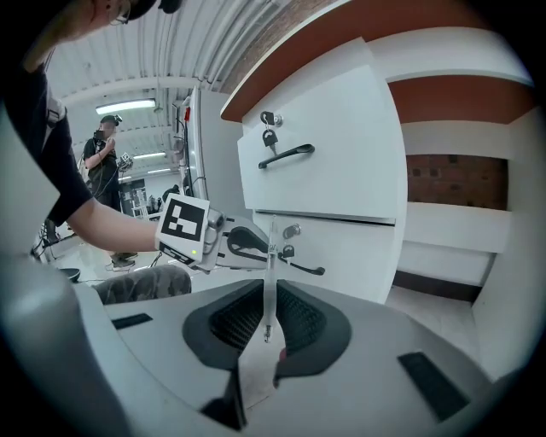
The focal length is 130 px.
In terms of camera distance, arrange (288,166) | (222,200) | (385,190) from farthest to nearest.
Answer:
(222,200), (288,166), (385,190)

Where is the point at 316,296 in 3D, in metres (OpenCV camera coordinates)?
(0.029, 0.052, 0.074)

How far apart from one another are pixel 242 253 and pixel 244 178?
179 millimetres

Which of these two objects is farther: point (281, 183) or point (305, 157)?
point (281, 183)

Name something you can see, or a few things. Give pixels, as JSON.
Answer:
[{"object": "pen", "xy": [270, 265]}]

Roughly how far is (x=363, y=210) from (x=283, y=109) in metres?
0.194

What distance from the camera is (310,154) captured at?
0.533 ft

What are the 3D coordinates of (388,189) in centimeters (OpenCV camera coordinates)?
(12.0, -2.9, 10.5)

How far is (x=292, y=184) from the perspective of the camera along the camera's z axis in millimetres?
199

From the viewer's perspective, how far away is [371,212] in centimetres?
12.2

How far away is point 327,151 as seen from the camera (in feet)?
0.477

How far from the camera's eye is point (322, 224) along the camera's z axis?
0.186 m

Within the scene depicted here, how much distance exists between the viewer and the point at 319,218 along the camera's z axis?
193 mm

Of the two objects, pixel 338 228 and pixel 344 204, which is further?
pixel 338 228

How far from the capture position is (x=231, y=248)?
0.217 meters

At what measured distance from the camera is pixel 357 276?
0.520 feet

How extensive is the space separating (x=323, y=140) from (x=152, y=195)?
5.993 metres

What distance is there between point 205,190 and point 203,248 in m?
0.945
